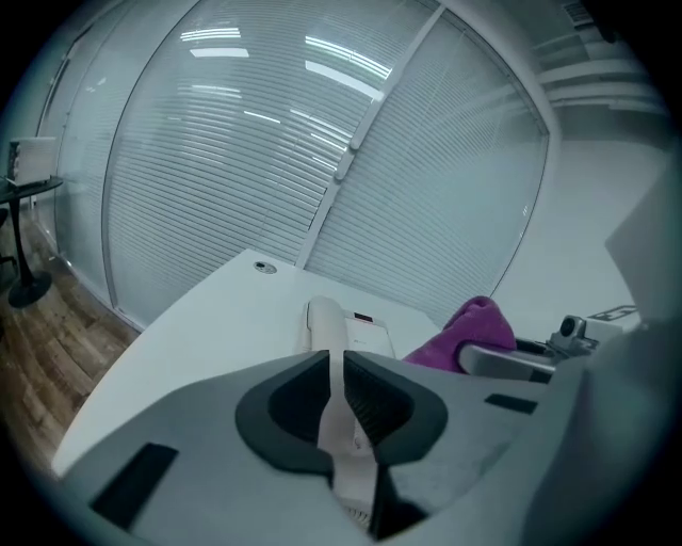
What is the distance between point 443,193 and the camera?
54.8 cm

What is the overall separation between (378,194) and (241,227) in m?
0.482

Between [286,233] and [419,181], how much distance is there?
51.4cm

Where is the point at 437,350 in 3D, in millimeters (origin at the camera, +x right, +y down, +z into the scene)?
(80, 66, 117)

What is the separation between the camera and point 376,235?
57.5 cm

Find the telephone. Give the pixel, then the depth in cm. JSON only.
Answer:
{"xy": [362, 333], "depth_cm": 25.8}

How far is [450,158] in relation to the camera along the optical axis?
494mm

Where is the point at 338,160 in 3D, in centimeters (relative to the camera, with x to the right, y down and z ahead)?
(-1.4, -35.1, 44.8)

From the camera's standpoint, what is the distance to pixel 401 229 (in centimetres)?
58.1

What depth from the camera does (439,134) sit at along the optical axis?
1.487ft

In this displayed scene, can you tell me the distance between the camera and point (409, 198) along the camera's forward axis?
1.773 ft

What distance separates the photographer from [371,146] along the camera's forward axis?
1.485 ft

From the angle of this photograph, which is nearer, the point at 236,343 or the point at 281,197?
the point at 236,343

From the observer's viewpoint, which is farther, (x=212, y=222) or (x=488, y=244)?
(x=488, y=244)

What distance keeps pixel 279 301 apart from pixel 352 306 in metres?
0.218

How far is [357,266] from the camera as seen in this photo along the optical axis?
60.9 cm

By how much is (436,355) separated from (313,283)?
1.356ft

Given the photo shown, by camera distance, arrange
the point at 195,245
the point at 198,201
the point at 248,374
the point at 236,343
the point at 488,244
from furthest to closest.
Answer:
the point at 488,244 > the point at 195,245 > the point at 198,201 > the point at 236,343 > the point at 248,374
